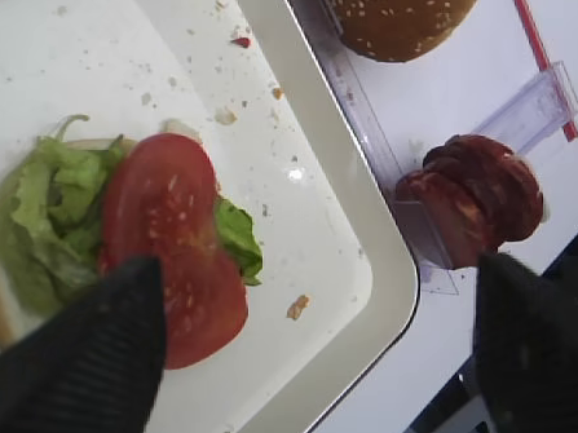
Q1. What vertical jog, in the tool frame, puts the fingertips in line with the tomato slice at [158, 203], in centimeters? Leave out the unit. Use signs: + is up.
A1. -2.5

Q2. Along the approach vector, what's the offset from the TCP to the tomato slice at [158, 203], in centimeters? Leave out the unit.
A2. 9.5

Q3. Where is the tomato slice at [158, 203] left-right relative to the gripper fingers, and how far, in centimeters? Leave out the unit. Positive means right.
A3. -5.5

